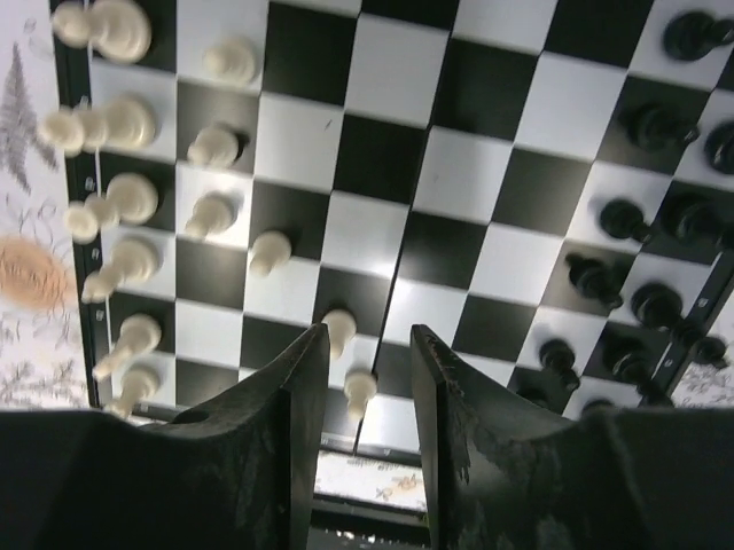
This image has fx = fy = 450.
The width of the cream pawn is 1.4 centimeters.
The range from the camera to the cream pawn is 20.9 centimeters.
